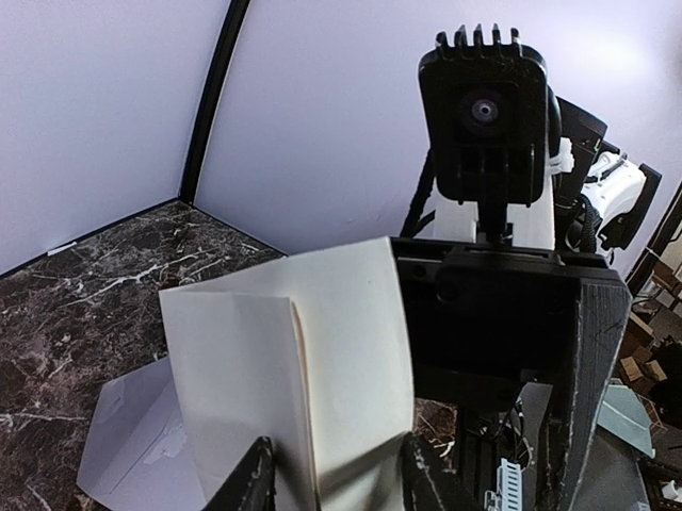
If you measured straight from the point at (309, 22) to the point at (591, 23) with a ruler, what would you get? Give it in cm. Roughly is fine. Answer in a sentence. Answer: Measured point to point, the point at (309, 22) and the point at (591, 23) are 56 cm apart.
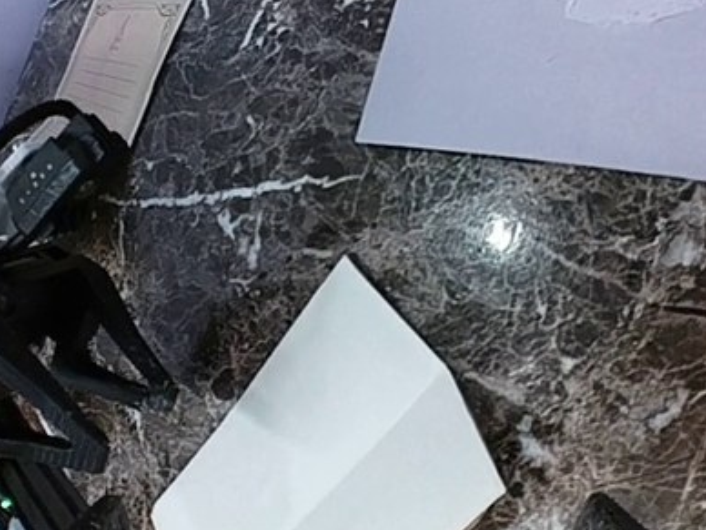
If you measured straight from the point at (288, 88) to the point at (674, 51) with a ruler, what would you get? Give it in cm. Roughly is fine. Answer in a sentence. Answer: Measured point to point, the point at (288, 88) and the point at (674, 51) are 19 cm apart.
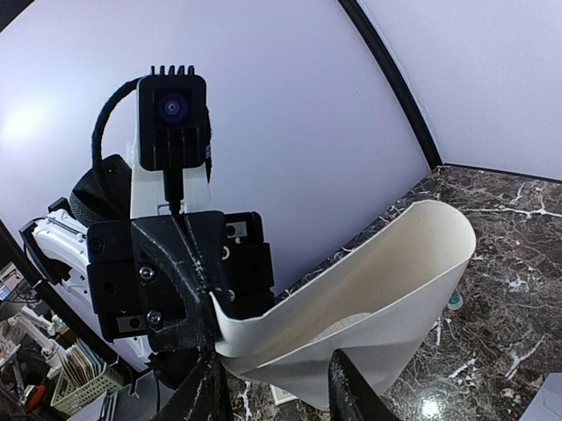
If you measured straight from the point at (312, 105) to the point at (513, 51) with a ruler, what would you get? Give it in cm. Roughly is fine. Answer in a sentence. Answer: Measured point to point, the point at (312, 105) and the point at (513, 51) are 44 cm apart.
